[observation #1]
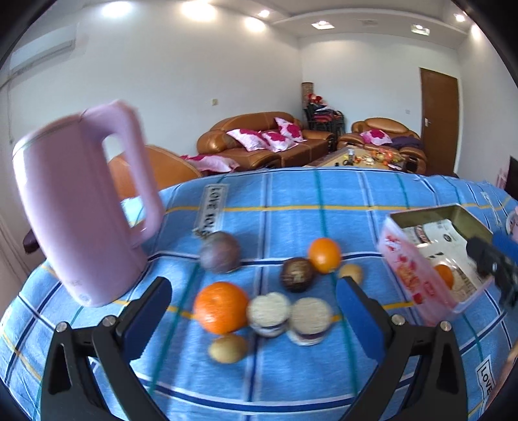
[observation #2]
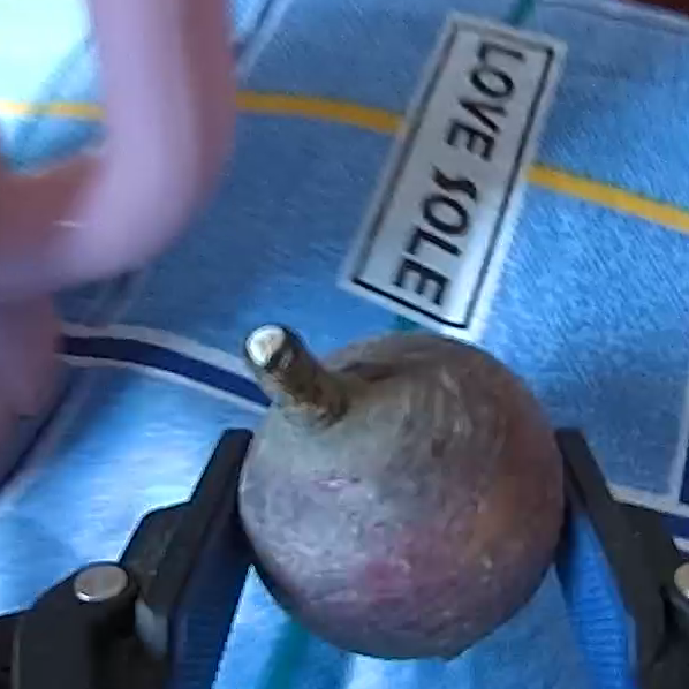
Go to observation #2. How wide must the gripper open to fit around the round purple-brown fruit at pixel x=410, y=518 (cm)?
4.5cm.
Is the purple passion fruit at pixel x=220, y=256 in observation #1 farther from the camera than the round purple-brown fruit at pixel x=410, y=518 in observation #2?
Yes.
